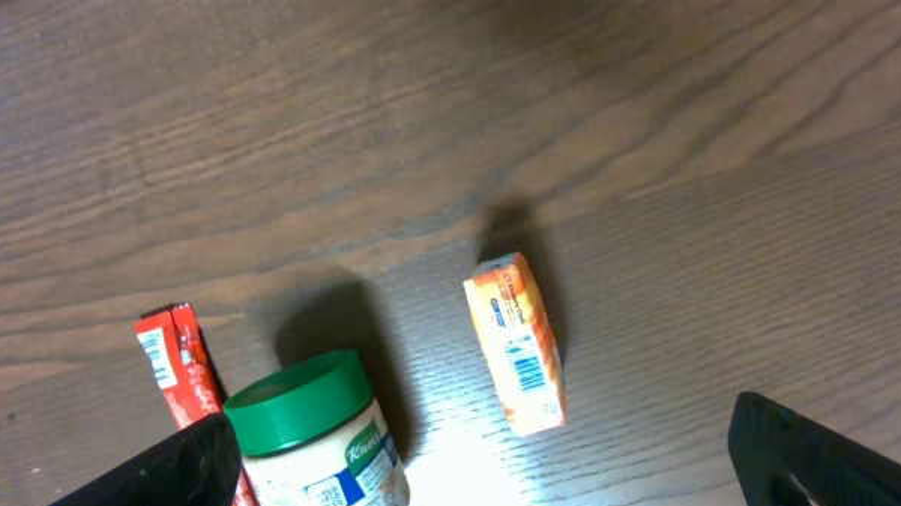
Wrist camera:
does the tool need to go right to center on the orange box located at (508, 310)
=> yep
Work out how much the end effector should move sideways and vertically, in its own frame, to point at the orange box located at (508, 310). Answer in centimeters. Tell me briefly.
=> The gripper should go 1.5 cm right and 3.0 cm down.
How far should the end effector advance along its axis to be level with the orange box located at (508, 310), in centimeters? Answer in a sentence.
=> The axial distance from the jaws to the orange box located at (508, 310) is 10.8 cm.
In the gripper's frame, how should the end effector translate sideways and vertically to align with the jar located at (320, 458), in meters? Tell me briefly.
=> Go 0.065 m left and 0.090 m down.
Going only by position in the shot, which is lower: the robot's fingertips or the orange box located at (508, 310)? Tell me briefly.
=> In the shot, the robot's fingertips appear lower than the orange box located at (508, 310).
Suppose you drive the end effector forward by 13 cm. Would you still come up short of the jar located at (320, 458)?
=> nope
